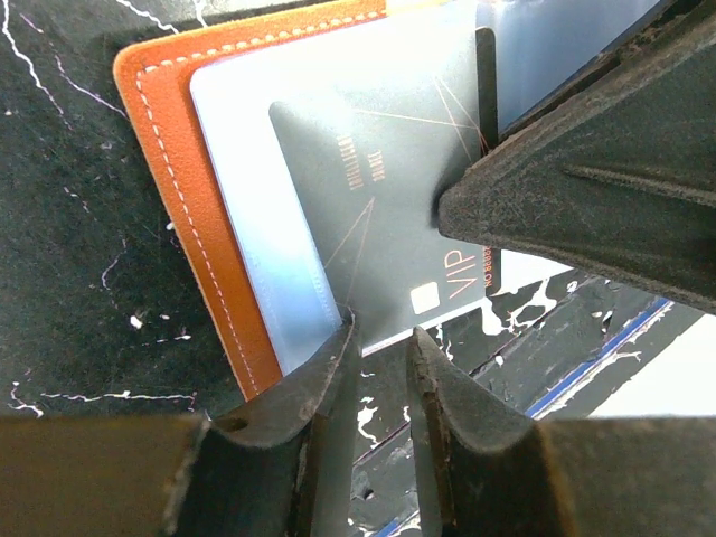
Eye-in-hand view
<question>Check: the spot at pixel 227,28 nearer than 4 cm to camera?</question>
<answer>No</answer>
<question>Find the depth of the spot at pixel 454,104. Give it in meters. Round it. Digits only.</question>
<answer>0.12</answer>
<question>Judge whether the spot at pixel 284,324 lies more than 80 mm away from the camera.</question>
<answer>Yes</answer>
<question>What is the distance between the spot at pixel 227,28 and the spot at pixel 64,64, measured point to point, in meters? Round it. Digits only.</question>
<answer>0.03</answer>
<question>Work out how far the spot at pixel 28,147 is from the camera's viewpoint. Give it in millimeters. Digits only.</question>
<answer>93</answer>
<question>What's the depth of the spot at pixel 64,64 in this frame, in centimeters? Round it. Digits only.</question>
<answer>9</answer>
